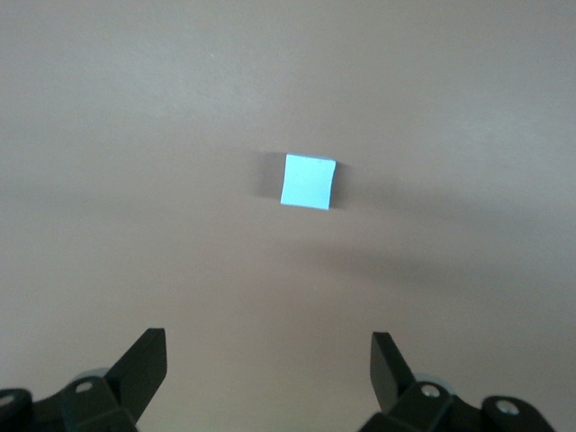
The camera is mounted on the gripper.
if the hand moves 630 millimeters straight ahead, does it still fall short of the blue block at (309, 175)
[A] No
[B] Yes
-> [A]
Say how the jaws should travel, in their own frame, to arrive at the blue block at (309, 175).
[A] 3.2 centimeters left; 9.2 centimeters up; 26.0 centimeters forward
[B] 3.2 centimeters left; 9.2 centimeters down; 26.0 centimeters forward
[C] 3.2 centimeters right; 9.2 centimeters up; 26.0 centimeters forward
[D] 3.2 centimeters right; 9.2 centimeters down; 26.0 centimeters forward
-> [C]
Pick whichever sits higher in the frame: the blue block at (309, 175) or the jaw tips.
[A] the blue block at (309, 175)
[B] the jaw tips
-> [A]
